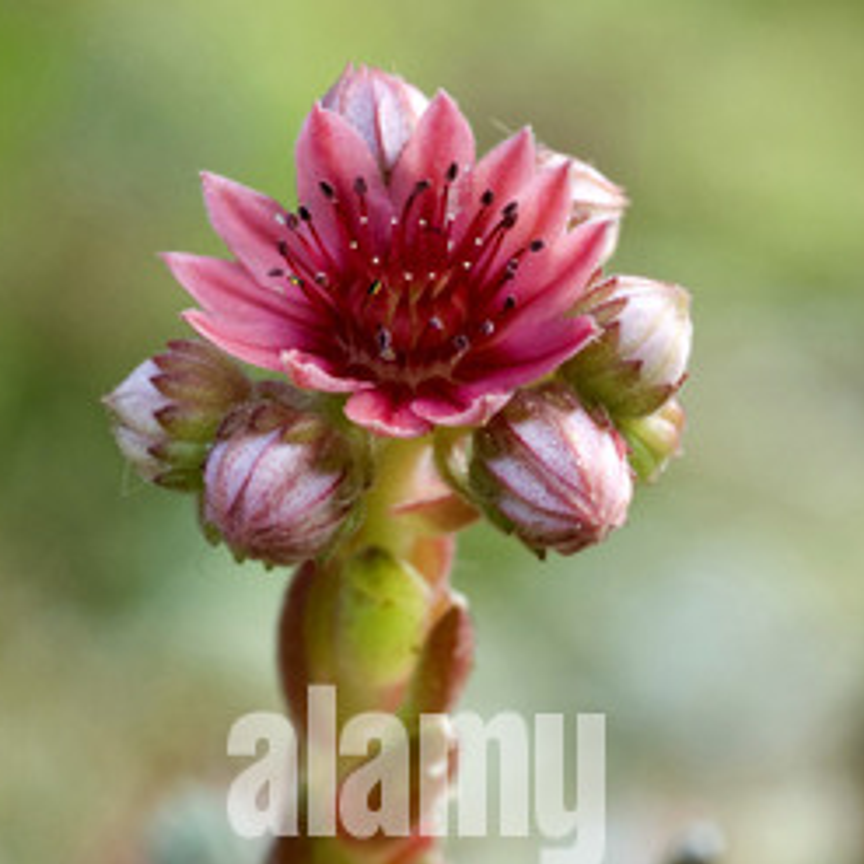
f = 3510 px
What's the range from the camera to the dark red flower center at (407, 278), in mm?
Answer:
144 mm
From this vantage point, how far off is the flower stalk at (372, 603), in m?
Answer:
0.145 m
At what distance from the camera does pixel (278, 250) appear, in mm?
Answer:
144 mm
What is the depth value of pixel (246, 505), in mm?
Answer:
135 mm
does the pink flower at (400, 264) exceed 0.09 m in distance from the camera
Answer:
yep
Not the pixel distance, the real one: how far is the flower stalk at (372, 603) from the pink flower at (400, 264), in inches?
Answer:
0.5 in
